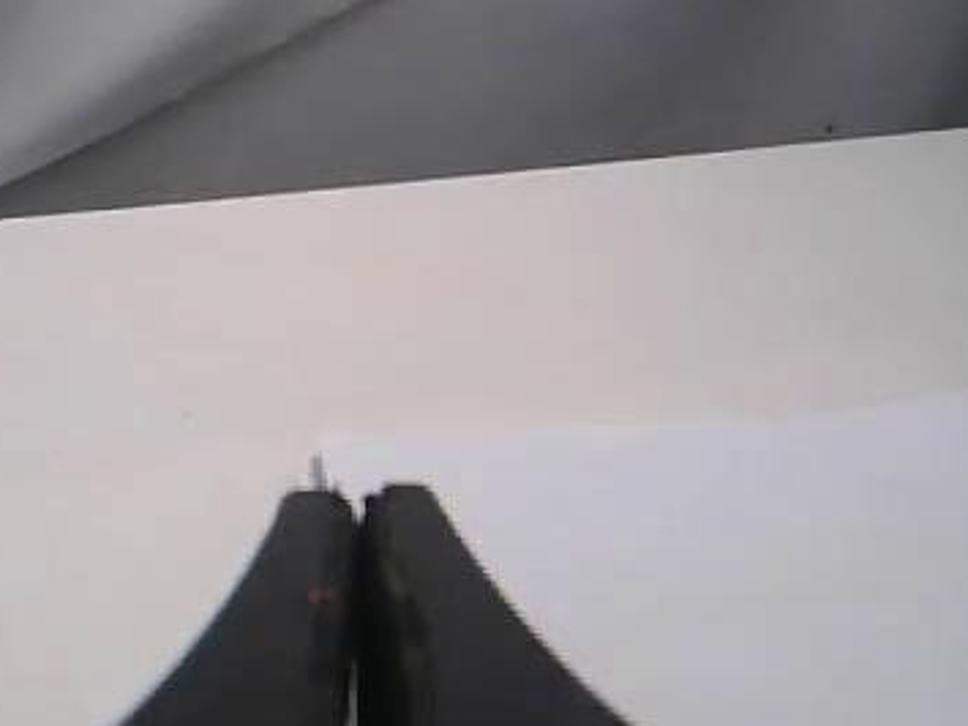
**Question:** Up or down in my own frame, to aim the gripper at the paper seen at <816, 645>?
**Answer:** Down.

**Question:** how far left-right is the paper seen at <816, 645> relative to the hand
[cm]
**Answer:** Right by 14.2 centimetres.

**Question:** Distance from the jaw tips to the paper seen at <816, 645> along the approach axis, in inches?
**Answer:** 9.7 inches.

